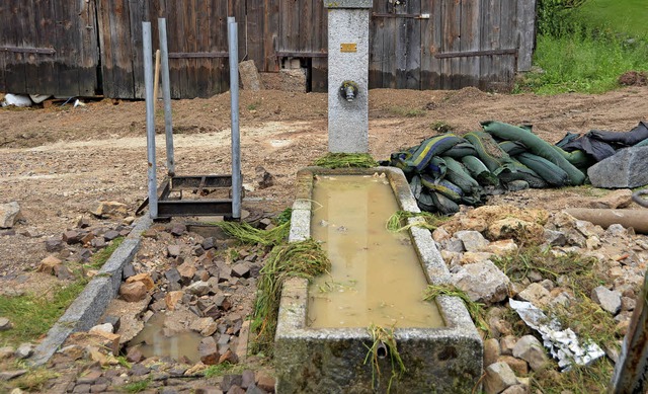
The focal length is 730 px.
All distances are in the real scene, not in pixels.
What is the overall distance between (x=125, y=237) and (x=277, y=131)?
5.40 m

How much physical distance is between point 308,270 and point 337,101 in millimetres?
3772

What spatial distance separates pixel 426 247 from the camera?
5082 millimetres

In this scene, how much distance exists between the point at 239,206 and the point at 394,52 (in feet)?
26.1

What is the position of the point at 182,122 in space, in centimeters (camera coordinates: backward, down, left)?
(-1202, -123, 232)

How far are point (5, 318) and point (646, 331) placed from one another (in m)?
3.95

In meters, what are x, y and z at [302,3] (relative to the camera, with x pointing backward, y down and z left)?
(-13.54, -3.58, 0.40)

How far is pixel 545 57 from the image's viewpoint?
48.1 ft

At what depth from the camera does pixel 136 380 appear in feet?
13.9

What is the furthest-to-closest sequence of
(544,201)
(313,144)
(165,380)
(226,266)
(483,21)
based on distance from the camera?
1. (483,21)
2. (313,144)
3. (544,201)
4. (226,266)
5. (165,380)

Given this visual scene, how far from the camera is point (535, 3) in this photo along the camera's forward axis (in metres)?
13.6

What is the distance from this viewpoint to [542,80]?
14.0 metres

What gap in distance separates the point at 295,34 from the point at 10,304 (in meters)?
9.57

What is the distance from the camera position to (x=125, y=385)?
4160mm

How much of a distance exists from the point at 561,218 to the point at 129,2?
10.3m

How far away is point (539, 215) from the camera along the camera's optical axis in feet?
19.4

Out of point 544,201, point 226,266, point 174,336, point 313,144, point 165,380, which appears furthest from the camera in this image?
point 313,144

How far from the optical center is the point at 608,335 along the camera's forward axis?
4172 mm

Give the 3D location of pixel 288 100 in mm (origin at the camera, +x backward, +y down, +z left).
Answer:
(-13180, -1734, 648)

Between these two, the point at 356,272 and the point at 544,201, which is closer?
the point at 356,272

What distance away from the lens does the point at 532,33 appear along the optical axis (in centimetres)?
1378

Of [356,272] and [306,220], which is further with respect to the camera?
[306,220]
